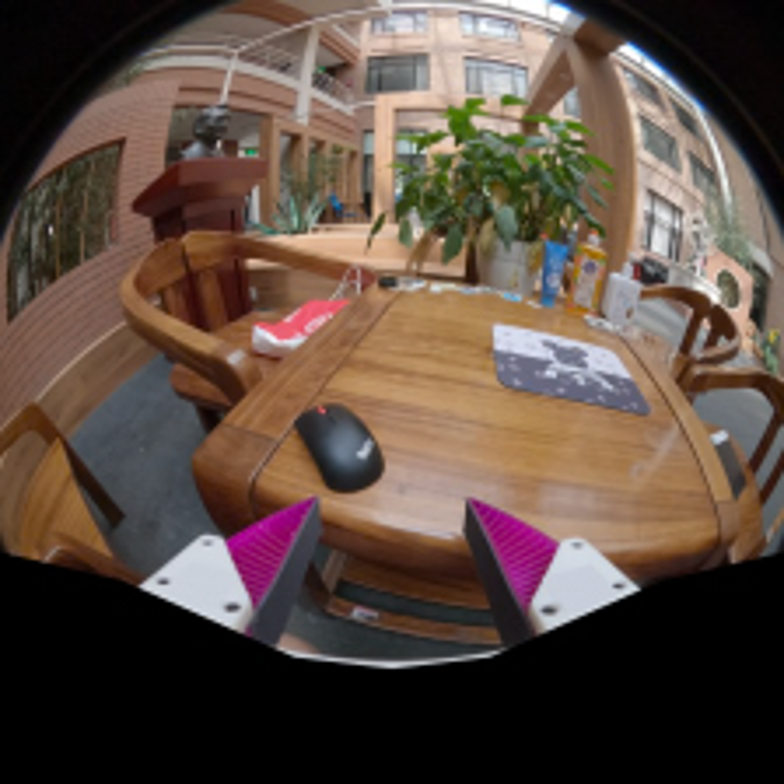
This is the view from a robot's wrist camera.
Getting the black computer mouse to the potted plant means moving it which way on screen, right or left?
a. right b. left
Answer:
a. right
Along the camera's depth axis, is the potted plant closer or farther than the black computer mouse?
a. closer b. farther
Answer:
b. farther
Does the black computer mouse come in narrower than 4 inches?
a. No b. Yes
Answer:
b. Yes
To land on the potted plant, should the black computer mouse move up or down on screen?
a. up b. down
Answer:
a. up
